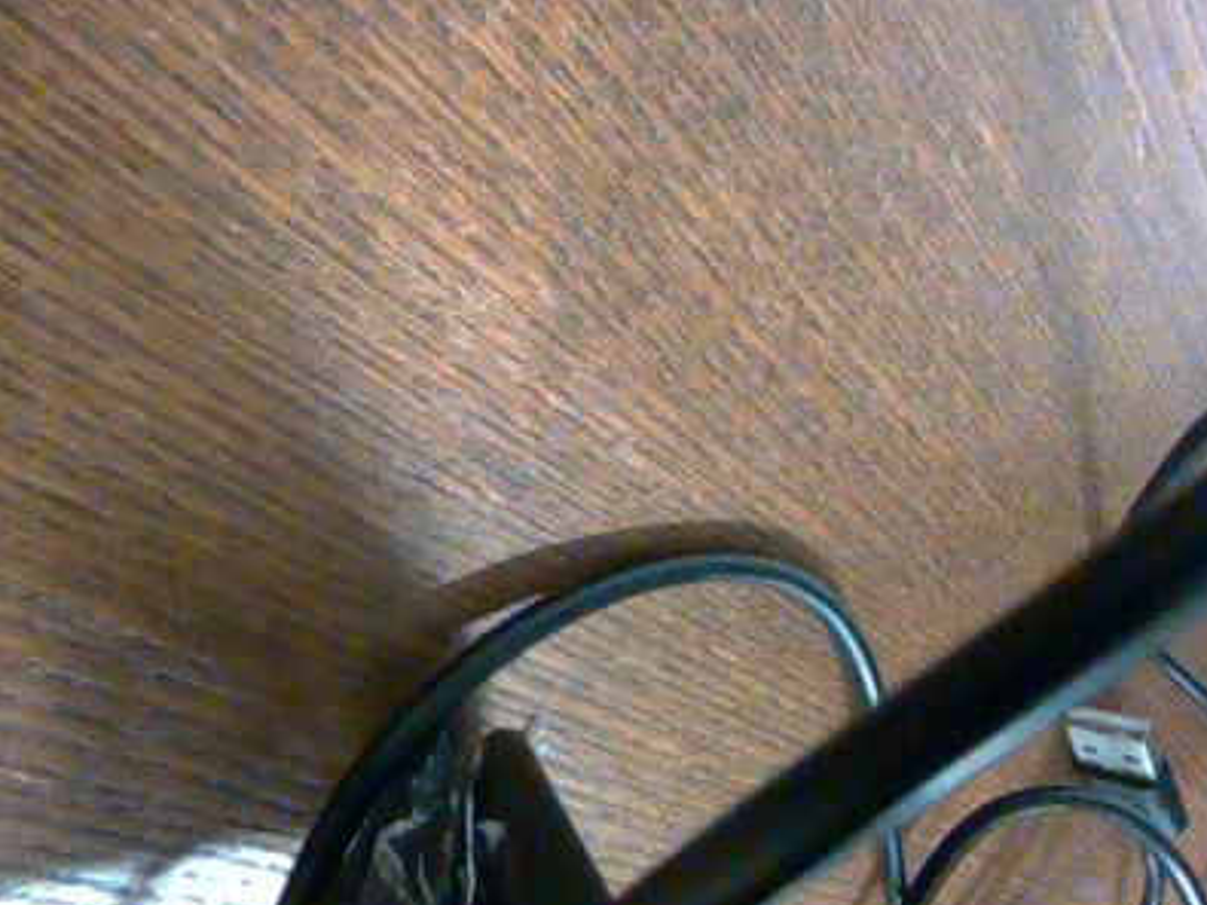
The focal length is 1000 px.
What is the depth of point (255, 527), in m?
0.080
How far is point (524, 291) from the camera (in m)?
0.087
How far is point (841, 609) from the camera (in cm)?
12.4
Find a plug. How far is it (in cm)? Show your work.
Pixel: (1119, 772)
Edge pixels: (1086, 788), (1162, 757)
Apparent span = √((1162 - 1086)² + (788 - 757)²) = 82 px
Actual span ≈ 1.4 cm
Distance = focal length · actual span / apparent span = 1000 · 1.4 / 82 = 17.1 cm
